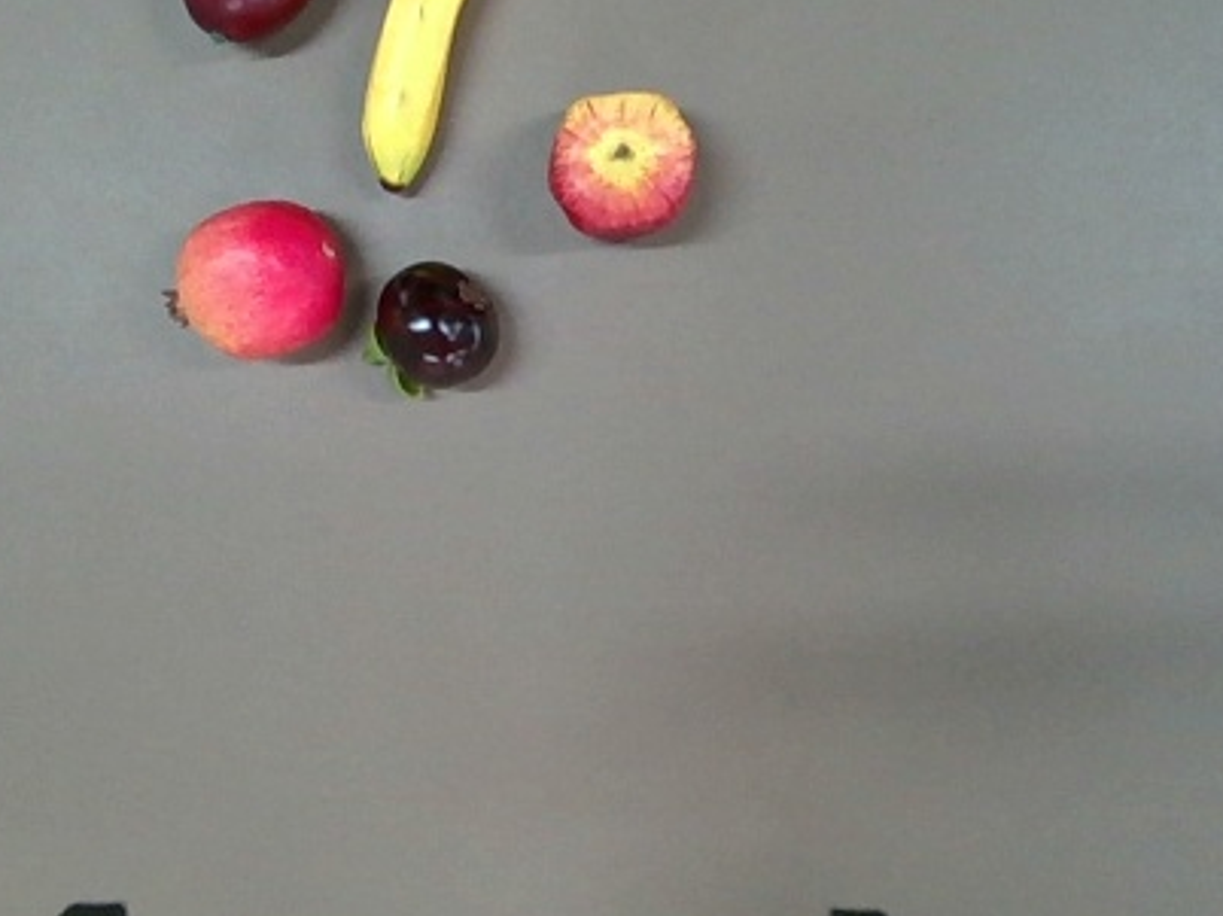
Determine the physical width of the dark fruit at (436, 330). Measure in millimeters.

Maybe 57 mm.

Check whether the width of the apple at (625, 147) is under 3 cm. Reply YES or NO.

NO

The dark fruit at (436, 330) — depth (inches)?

About 21.8 in.

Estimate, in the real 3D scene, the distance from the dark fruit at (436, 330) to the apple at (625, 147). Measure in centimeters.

12.0 cm or so.

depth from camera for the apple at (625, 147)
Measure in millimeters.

That's 526 mm.

